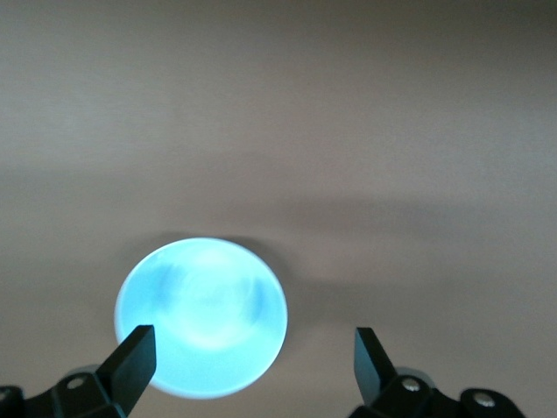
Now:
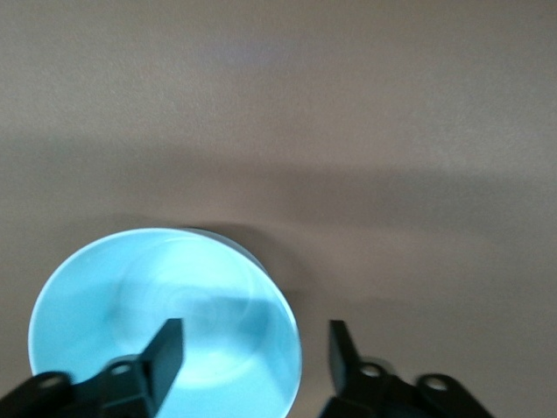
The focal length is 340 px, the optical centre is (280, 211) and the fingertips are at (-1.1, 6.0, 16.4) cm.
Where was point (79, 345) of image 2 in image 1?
[138, 319]
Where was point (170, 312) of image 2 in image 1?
[196, 296]
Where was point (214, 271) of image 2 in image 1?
[229, 267]
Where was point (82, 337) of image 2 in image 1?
[141, 312]
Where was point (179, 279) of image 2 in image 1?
[205, 273]
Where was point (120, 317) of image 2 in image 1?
[163, 299]
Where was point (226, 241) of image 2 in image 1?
[240, 247]
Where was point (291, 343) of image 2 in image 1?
[280, 316]
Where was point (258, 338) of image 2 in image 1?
[257, 312]
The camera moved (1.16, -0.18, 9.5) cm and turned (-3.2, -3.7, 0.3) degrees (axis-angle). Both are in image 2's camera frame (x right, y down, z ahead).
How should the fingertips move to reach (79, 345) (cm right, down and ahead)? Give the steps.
Same point in image 1: (138, 319)
Lens distortion: small
Without the rotation = (138, 319) rotated by (3.2, 3.7, -0.3) degrees = (166, 297)
Parallax in x = 166 − 79 = 87 px
Pixels from centre = 166 − 280 = -114 px
Depth = (focal length × move right − pixels from centre × move ahead) / parallax = (340 × 1.16 − (-114) × 9.5) / 87 = (394.4 − (-1083)) / 87 = 1477.4 / 87 = 17.0 cm
Right of the camera = (x − centre x) × depth / focal length = (79 − 280) × 17.0 / 340 = -10.1 cm
Down from the camera = (y − centre y) × depth / focal length = (345 − 211) × 17.0 / 340 = 6.7 cm
Offset = (right, down, depth) − fingertips = (-10.1, 6.7, 17.0) − (-1.1, 6.0, 16.4) = (-9.0, 0.7, 0.6) cm
Between the fingers? no
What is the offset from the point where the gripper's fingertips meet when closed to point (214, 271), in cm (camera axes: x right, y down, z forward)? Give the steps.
Same point in image 1: (229, 267)
Lens distortion: small
Without the rotation = (229, 267) rotated by (3.2, 3.7, -0.3) degrees = (252, 248)
Parallax in x = 252 − 214 = 38 px
Pixels from centre = 252 − 280 = -28 px
Depth = (focal length × move right − pixels from centre × move ahead) / parallax = (340 × 1.16 − (-28) × 9.5) / 38 = (394.4 − (-266)) / 38 = 660.4 / 38 = 17.4 cm
Right of the camera = (x − centre x) × depth / focal length = (214 − 280) × 17.4 / 340 = -3.4 cm
Down from the camera = (y − centre y) × depth / focal length = (271 − 211) × 17.4 / 340 = 3.1 cm
Offset = (right, down, depth) − fingertips = (-3.4, 3.1, 17.4) − (-1.1, 6.0, 16.4) = (-2.3, -2.9, 1.0) cm
Between the fingers? no
